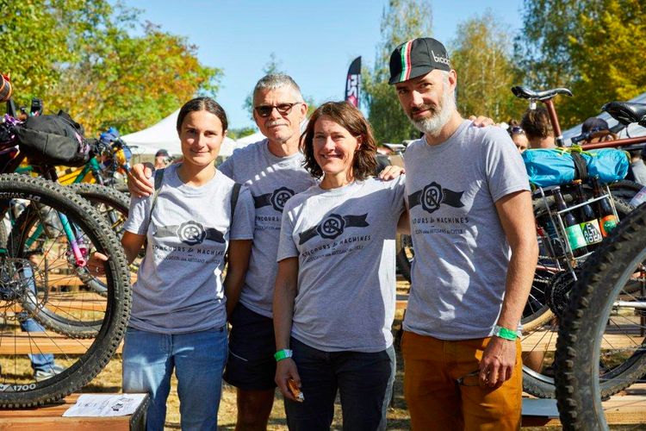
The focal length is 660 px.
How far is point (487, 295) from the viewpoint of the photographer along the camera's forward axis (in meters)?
2.20

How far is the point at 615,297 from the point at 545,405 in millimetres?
1285

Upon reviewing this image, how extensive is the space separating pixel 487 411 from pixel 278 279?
0.93m

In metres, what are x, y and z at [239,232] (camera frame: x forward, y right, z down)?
(2.72, -0.35, 0.07)

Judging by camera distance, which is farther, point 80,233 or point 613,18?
point 613,18

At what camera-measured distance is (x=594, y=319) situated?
2.08m

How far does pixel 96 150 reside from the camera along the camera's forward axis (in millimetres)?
5520

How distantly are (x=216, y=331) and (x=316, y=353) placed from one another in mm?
444

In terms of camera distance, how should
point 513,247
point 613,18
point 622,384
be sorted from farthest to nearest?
point 613,18 → point 622,384 → point 513,247

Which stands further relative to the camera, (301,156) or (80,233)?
(80,233)

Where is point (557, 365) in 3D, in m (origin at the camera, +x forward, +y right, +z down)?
(2.12, 0.76, 0.49)

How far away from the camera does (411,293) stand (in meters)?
2.42

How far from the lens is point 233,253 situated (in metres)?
2.75

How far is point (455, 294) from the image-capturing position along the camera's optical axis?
86.7 inches

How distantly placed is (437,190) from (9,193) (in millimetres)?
1897

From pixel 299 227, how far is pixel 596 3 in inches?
1278

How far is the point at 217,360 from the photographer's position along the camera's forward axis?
8.66 feet

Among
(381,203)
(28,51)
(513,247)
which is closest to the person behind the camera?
(513,247)

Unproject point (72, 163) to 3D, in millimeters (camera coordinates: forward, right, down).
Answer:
(3736, -1427, -297)

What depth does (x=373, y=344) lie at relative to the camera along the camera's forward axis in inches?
96.3

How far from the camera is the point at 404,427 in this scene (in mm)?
4227

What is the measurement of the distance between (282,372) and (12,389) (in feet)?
4.01

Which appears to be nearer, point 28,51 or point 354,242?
point 354,242
